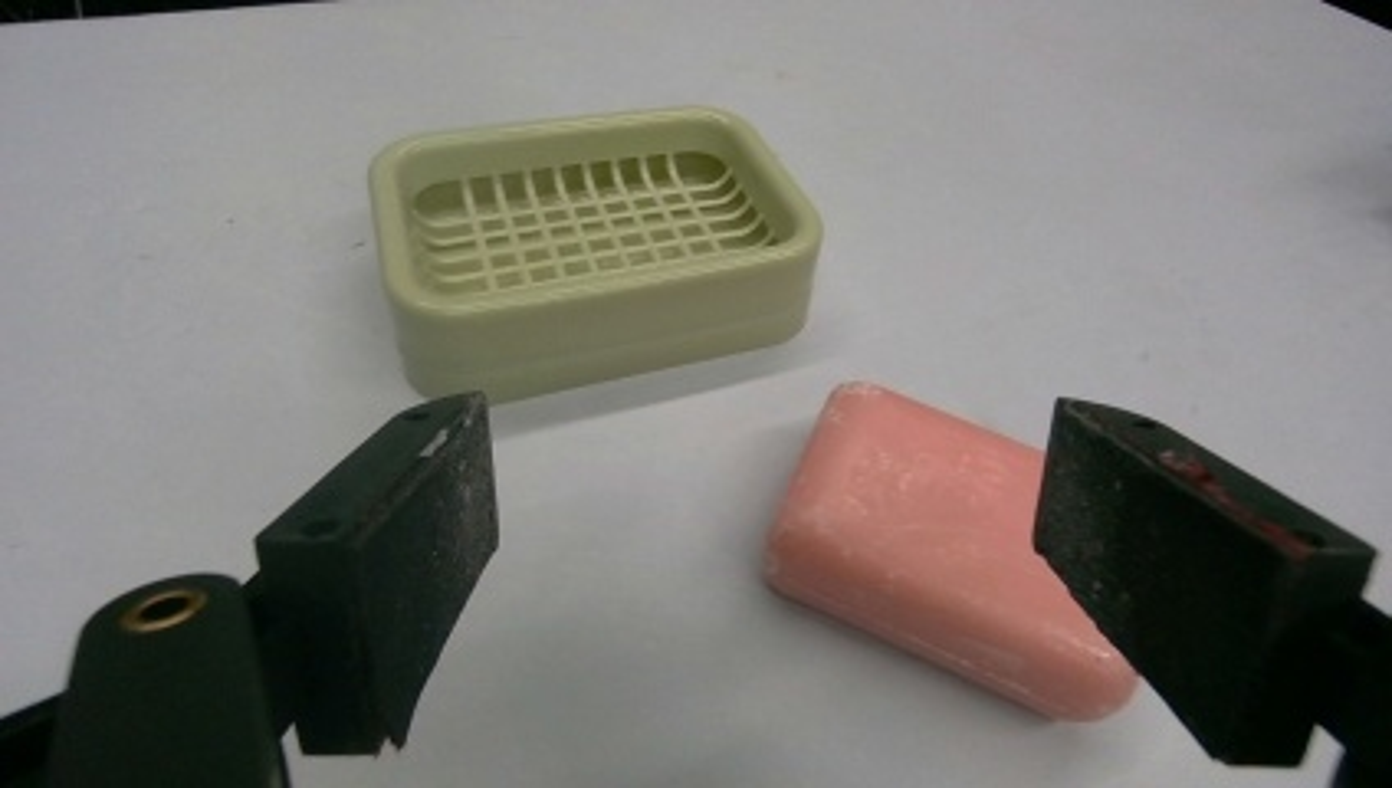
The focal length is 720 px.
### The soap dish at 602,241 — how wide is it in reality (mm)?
118 millimeters

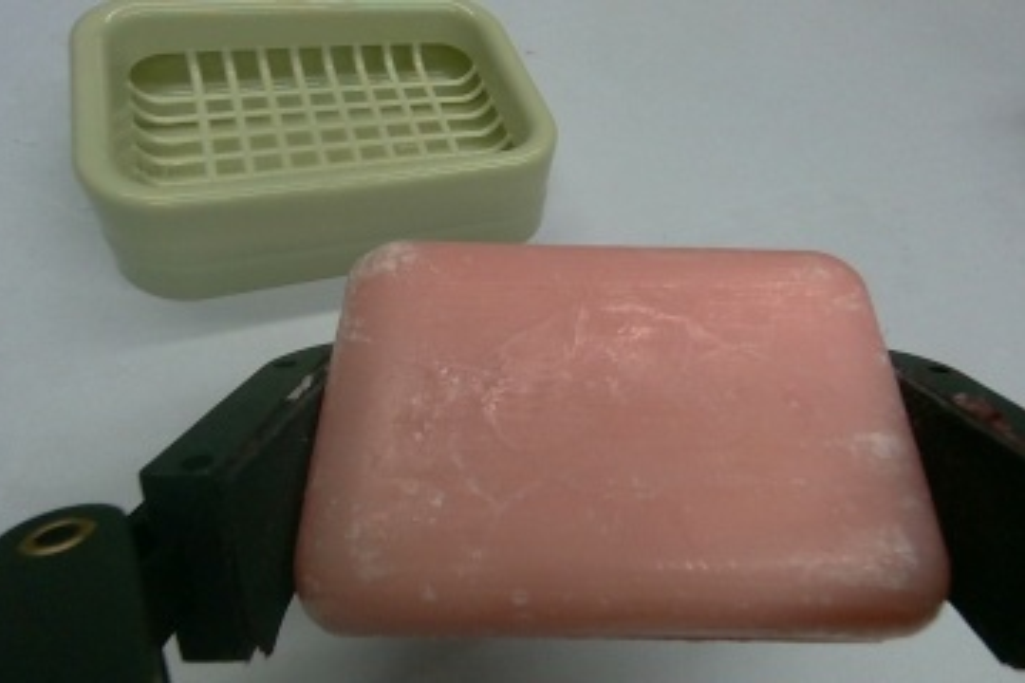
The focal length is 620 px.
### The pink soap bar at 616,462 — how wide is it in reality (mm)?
49 millimeters

